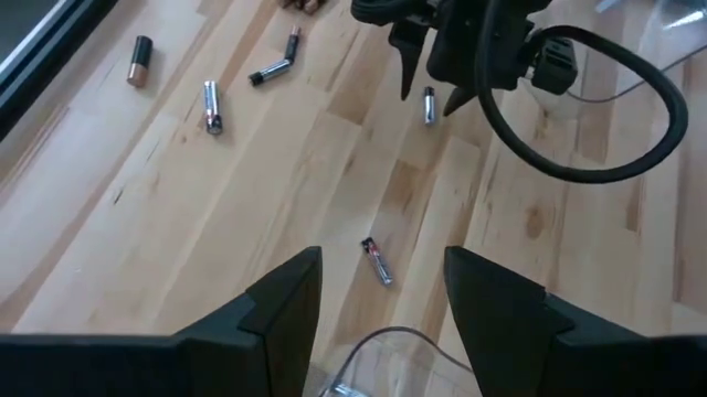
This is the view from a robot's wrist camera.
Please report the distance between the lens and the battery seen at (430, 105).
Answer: Close to 37.2 cm.
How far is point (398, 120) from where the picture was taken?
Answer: 36.5 cm, roughly.
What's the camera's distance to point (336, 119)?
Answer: Its depth is about 35.5 cm.
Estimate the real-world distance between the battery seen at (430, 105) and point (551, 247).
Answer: ~18.7 cm
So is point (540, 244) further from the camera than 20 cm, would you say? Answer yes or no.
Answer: Yes.
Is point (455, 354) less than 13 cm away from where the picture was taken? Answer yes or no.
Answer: No.
